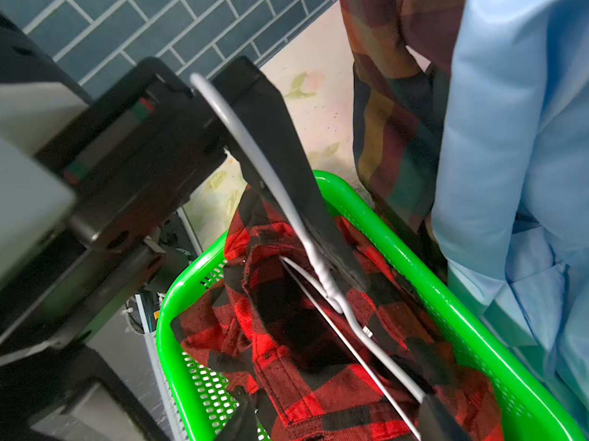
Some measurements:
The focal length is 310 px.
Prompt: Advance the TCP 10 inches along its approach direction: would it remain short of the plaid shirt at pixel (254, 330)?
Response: No.

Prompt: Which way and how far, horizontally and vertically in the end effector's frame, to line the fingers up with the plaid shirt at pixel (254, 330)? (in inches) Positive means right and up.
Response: [-2.7, -4.0]

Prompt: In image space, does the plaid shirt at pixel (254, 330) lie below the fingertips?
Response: No.

